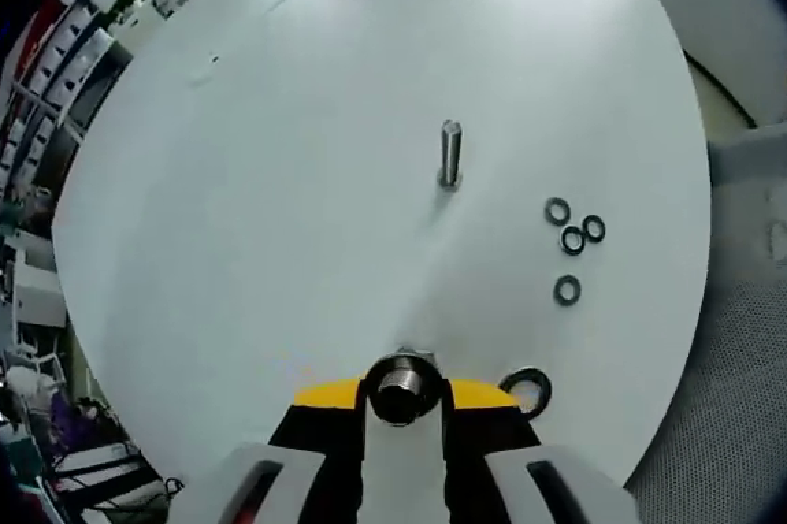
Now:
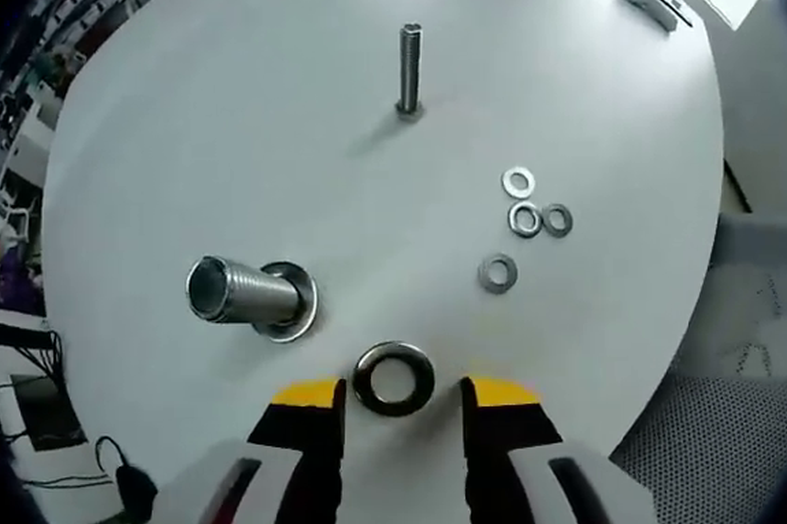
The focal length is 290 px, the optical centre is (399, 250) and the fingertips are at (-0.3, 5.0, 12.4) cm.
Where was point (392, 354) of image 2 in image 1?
[520, 377]
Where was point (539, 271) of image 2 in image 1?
[595, 278]
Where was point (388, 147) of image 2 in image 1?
[446, 217]
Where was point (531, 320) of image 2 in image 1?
[603, 321]
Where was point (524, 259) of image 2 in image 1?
[580, 271]
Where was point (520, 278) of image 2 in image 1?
[583, 288]
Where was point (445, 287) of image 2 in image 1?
[531, 314]
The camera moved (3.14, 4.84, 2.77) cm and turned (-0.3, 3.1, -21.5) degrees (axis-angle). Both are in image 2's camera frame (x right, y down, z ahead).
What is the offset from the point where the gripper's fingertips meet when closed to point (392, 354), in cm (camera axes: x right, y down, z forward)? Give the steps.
Match in image 1: (520, 377)
Lens distortion: too large to triangulate
Depth by eye ≈ 12.6 cm
Right of the camera ≈ -0.3 cm
Down from the camera ≈ 4.7 cm
Offset = (right, down, depth) - fingertips = (-0.3, 4.7, 12.6) - (-0.3, 5.0, 12.4) = (0.0, -0.3, 0.2) cm
Between the fingers? yes
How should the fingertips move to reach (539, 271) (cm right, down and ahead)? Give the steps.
Match in image 1: (595, 278)
Lens distortion: too large to triangulate
Depth by eye ≈ 13.5 cm
Right of the camera ≈ 7.2 cm
Down from the camera ≈ 1.1 cm
Offset = (right, down, depth) - fingertips = (7.2, 1.1, 13.5) - (-0.3, 5.0, 12.4) = (7.5, -3.9, 1.1) cm
Between the fingers? no
